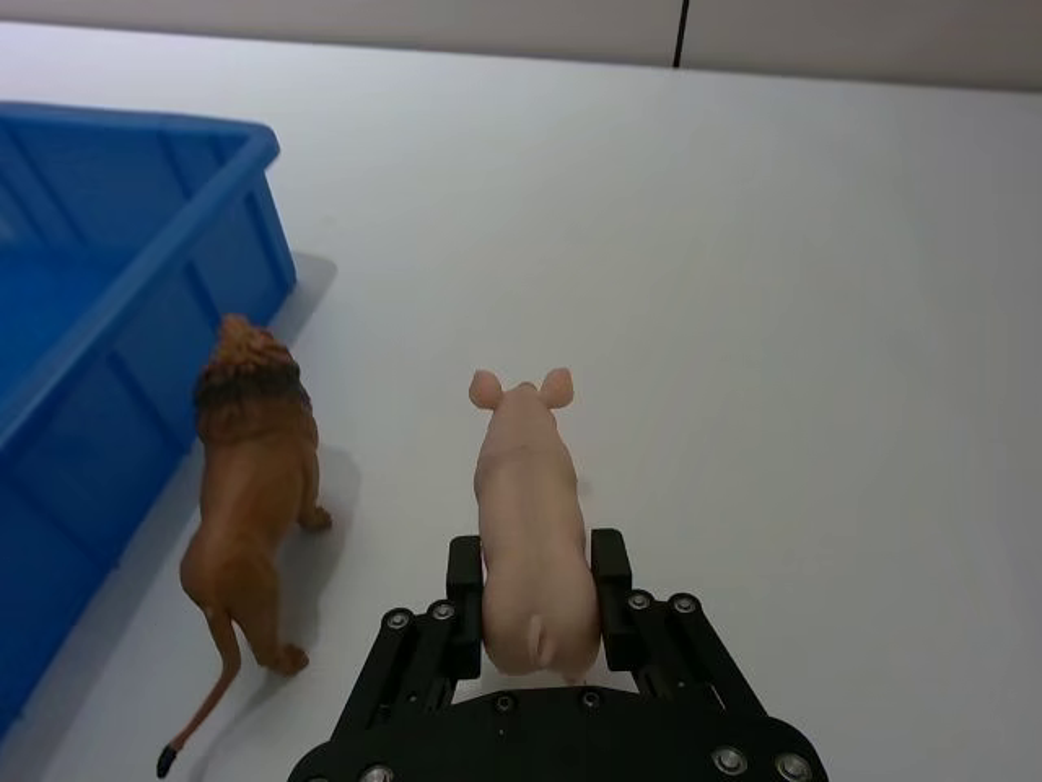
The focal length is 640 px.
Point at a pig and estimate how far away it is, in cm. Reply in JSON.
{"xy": [525, 491], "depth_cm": 16.4}
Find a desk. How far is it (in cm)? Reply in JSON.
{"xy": [798, 294], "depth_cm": 29.3}
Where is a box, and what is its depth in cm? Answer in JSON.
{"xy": [139, 349], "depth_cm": 20.7}
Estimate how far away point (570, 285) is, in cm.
30.3
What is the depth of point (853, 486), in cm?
22.9
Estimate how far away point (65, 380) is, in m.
0.176
